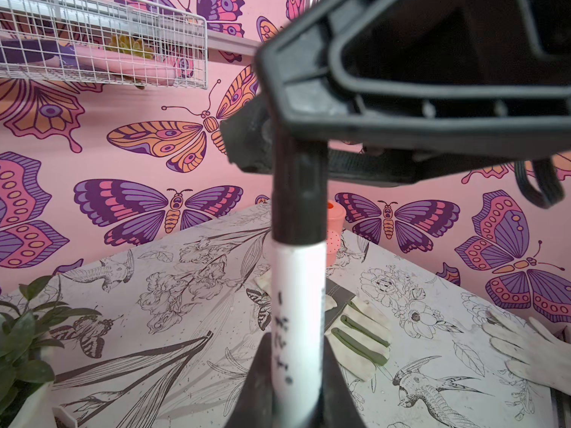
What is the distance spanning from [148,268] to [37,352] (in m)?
0.32

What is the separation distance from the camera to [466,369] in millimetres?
399

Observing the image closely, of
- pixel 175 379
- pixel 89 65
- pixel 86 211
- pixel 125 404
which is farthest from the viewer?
pixel 86 211

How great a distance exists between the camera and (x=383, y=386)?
1.196ft

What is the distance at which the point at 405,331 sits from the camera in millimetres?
450

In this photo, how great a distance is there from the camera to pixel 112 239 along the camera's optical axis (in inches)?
20.95

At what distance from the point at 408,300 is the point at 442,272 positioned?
0.19 meters

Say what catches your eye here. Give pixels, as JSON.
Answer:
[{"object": "black pen cap", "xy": [299, 194]}, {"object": "white pen", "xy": [299, 309]}]

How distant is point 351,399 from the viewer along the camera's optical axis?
0.06 m

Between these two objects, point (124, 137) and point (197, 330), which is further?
point (124, 137)

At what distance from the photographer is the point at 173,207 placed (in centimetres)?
60.4

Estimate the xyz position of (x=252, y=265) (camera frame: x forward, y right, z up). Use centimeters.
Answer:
(55.0, -7.1, -10.2)

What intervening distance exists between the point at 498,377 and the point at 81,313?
1.814ft

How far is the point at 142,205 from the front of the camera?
0.55m

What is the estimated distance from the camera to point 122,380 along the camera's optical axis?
13.27 inches

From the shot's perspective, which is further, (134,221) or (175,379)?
(134,221)

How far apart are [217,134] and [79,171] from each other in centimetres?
27.8

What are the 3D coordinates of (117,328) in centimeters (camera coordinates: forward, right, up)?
(39.5, -25.0, -15.9)
